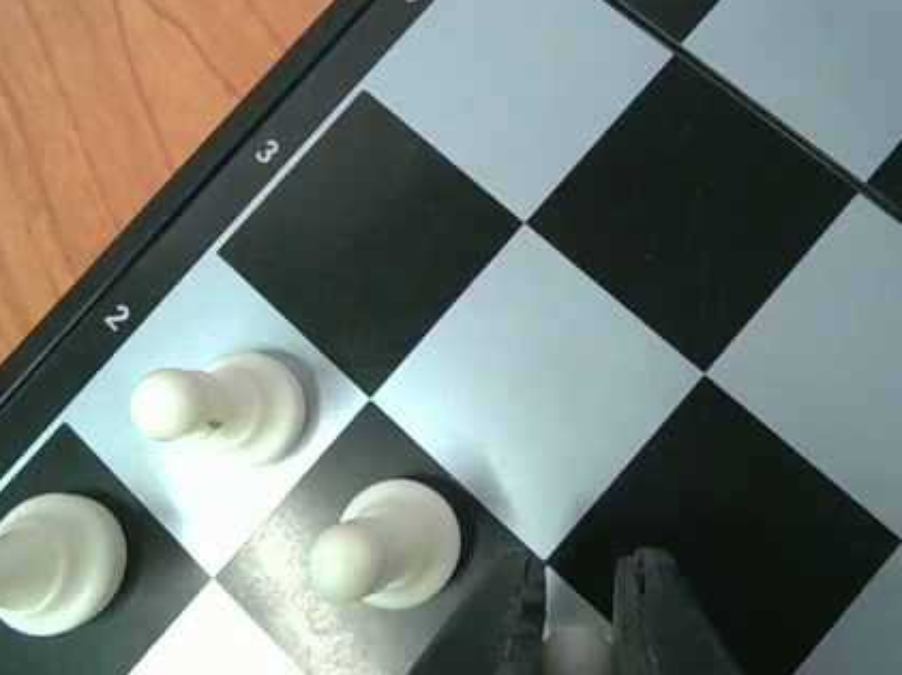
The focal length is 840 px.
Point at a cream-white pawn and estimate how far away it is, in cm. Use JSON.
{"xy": [393, 549], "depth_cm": 9.5}
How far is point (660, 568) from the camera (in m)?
0.08
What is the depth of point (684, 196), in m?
0.11
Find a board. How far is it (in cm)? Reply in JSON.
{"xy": [755, 196], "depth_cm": 11.2}
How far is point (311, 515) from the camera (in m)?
0.11
